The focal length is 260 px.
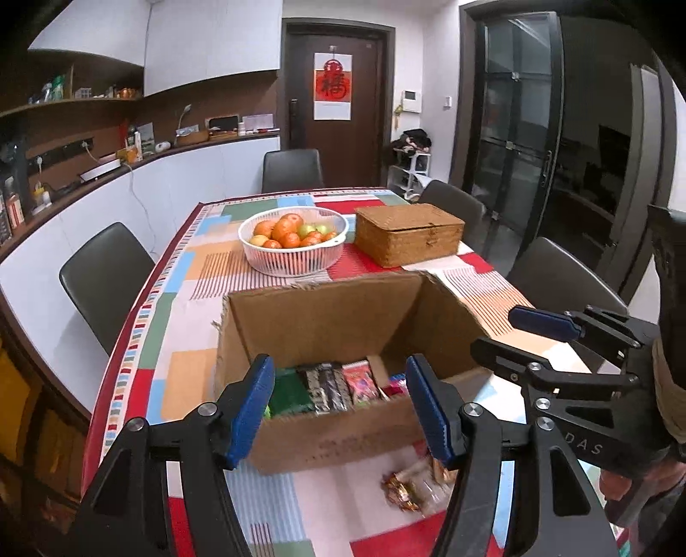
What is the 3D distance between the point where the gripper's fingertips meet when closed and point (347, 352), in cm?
22.0

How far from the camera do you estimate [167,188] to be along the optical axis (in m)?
1.53

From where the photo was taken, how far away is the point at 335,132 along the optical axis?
2.07 m

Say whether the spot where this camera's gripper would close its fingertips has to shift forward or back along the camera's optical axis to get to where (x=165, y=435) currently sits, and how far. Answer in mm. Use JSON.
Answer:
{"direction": "back", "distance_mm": 72}

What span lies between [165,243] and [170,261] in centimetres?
121.5

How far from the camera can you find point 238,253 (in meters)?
0.63

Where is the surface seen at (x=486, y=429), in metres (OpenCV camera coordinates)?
(0.044, 0.041, 0.062)

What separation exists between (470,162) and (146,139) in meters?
2.58

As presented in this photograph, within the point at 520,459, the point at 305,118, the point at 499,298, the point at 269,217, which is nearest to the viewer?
the point at 520,459

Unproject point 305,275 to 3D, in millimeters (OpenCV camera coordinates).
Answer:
(-71, -34, 548)

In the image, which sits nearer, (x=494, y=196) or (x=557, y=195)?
(x=557, y=195)

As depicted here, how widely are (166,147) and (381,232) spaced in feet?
6.31

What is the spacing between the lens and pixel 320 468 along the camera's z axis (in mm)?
246

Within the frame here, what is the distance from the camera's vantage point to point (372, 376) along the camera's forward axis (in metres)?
0.34

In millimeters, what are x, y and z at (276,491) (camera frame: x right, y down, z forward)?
(-68, 218, 220)

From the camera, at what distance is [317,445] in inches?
7.47

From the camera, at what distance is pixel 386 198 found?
3.389 ft

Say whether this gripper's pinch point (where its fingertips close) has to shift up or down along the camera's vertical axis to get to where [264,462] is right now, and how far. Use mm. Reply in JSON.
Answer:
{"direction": "down", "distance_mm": 124}

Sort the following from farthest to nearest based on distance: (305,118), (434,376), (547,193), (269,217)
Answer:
(305,118) > (547,193) > (269,217) > (434,376)

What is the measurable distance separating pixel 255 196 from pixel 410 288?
0.95 meters

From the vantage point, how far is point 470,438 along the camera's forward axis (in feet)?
0.20

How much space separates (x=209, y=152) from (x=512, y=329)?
6.470ft

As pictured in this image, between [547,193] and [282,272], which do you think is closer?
[282,272]

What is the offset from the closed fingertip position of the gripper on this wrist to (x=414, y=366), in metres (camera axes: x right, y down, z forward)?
(0.031, -0.004, -0.028)

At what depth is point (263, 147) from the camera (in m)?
1.61

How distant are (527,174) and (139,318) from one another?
1.84m
